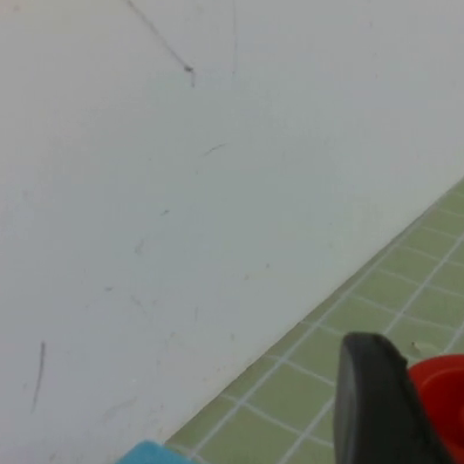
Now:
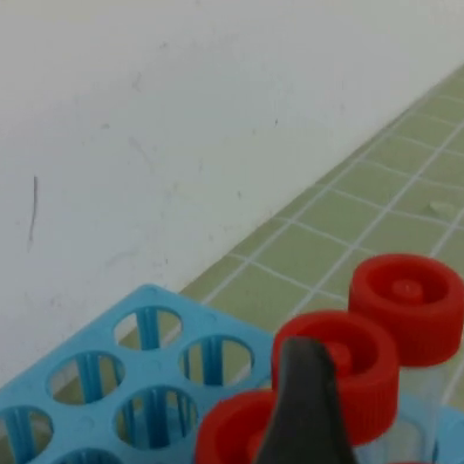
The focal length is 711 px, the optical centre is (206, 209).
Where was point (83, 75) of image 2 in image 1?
[89, 246]
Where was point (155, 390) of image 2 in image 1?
out of view
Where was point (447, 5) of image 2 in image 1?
[427, 144]
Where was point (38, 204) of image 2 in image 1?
[43, 366]
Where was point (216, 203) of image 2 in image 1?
[210, 347]
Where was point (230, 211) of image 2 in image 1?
[223, 353]
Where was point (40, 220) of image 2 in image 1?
[44, 381]
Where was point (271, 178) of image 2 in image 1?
[262, 318]
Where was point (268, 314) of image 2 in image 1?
[259, 462]
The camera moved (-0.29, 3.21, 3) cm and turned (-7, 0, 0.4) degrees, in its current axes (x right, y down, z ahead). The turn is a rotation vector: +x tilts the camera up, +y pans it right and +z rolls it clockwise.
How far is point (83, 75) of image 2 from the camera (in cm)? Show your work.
Match in image 1: (89, 246)
Lens distortion: small
Without the rotation = (89, 246) rotated by (7, 0, -0.4) degrees = (89, 160)
Parallax in y = 160 - 75 = 85 px
Pixels from centre = 160 - 209 = -49 px
Depth = (focal length * move down - pixels from centre * move ahead) / parallax = (711 * 3.21 - (-49) * 3) / 85 = (2282.31 - (-147)) / 85 = 2429.31 / 85 = 28.6 cm
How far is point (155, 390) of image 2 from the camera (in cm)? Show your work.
Match in image 1: out of view, so can't triangulate
Depth: about 24.6 cm
